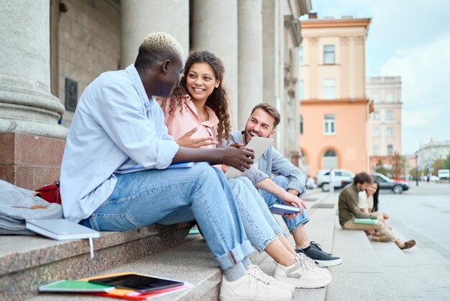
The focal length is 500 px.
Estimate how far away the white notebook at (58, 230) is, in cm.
261.1
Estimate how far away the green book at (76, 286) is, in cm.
227.0
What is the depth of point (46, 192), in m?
3.332
